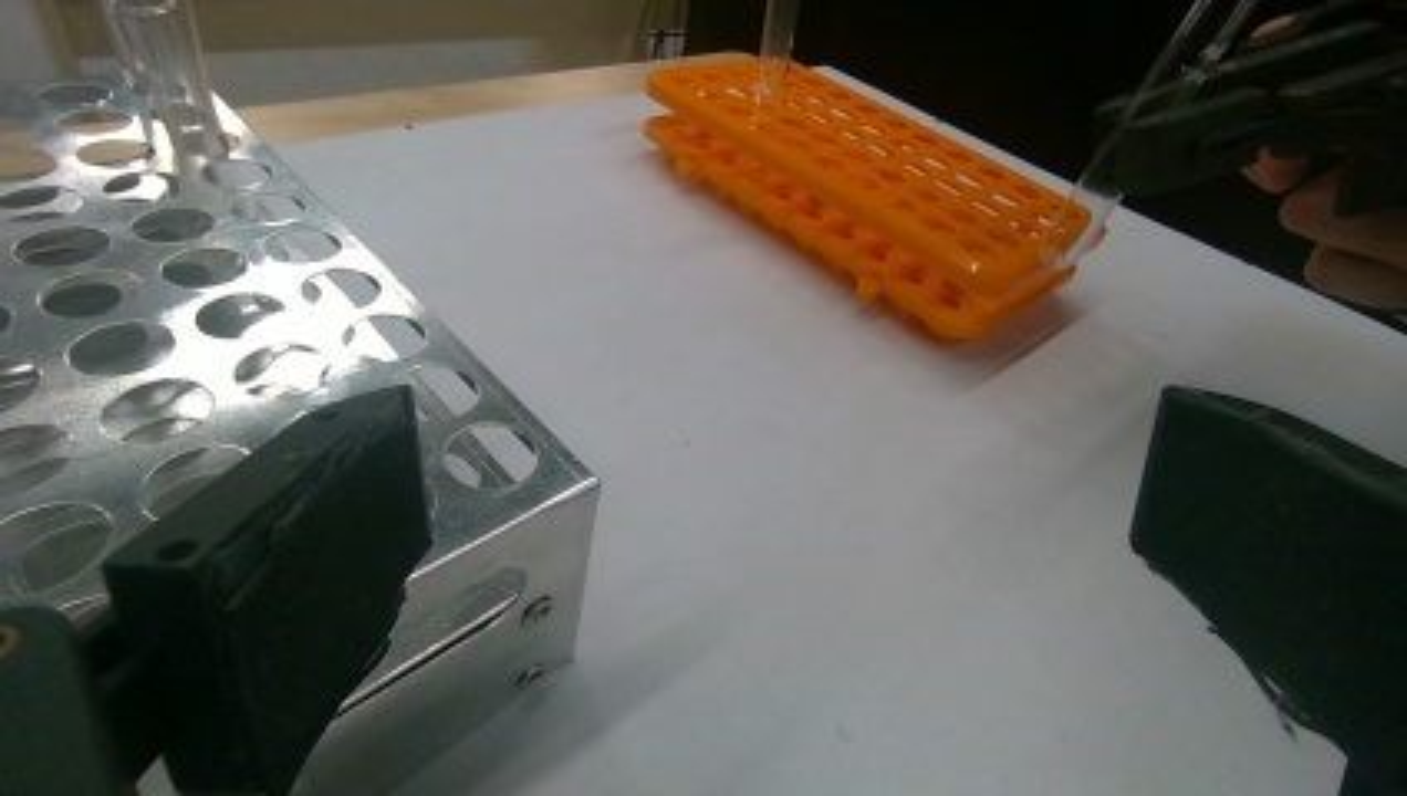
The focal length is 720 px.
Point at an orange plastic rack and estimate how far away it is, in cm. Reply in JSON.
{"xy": [907, 210], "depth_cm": 34.8}
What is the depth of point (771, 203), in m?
0.38
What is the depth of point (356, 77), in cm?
171.0
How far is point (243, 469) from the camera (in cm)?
6.9
